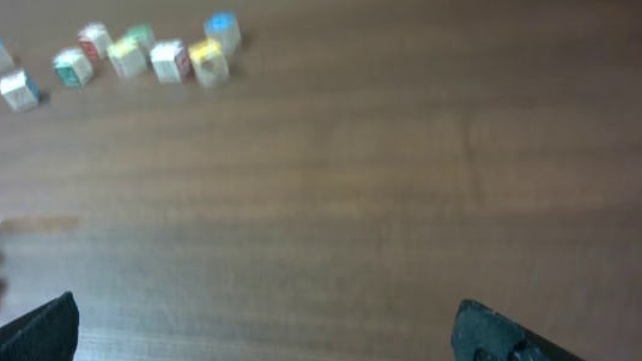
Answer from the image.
how far ahead of the gripper tips is the white cube @ (169, 58) along its axis
A. 37 centimetres
B. 57 centimetres
C. 88 centimetres
-> A. 37 centimetres
In this wrist-cam shot, is the white cube @ (169, 58) on the left or the right side of the fingers?
A. right
B. left
-> B. left
